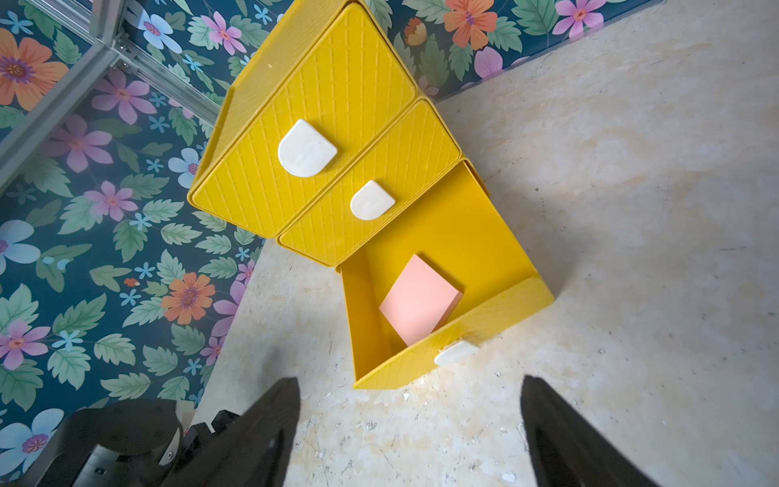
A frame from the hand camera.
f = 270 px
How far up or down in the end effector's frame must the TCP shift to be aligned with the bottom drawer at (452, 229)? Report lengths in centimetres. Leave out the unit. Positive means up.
-4.9
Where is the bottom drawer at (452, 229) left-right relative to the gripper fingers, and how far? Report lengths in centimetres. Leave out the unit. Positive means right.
+5.9
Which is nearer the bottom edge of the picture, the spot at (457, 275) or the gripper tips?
the gripper tips
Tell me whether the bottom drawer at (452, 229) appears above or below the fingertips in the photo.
above
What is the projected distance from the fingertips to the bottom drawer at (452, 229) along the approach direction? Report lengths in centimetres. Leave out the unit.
23.3
